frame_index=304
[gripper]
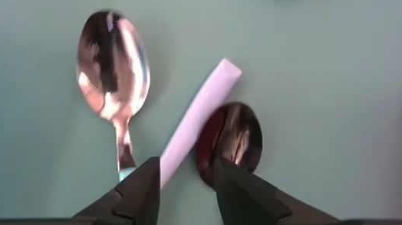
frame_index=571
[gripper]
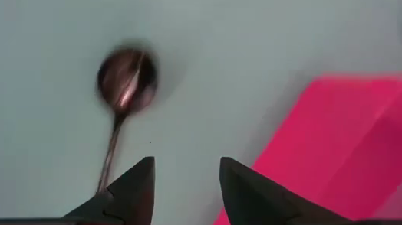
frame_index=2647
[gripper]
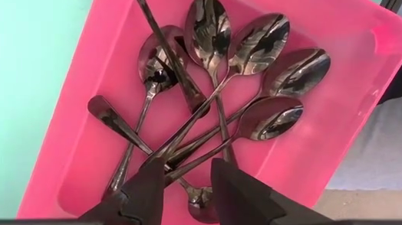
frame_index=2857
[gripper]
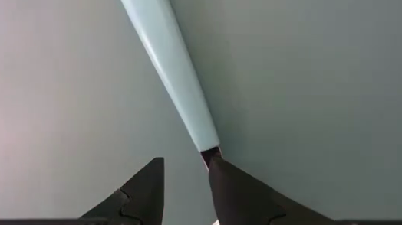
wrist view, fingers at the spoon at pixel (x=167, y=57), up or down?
up
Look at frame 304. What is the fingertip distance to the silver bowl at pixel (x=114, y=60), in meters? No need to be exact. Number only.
0.07
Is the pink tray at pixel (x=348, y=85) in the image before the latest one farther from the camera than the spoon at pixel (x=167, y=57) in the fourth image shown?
yes
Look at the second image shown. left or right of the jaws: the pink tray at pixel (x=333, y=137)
right
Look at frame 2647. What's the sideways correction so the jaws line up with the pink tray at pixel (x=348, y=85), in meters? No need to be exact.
right 0.12
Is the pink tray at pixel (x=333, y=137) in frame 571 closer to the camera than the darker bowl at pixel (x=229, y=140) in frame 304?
no
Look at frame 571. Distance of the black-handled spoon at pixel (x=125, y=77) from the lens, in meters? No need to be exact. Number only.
0.15
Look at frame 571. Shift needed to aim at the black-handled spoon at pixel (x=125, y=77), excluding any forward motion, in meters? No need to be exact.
left 0.04, up 0.03
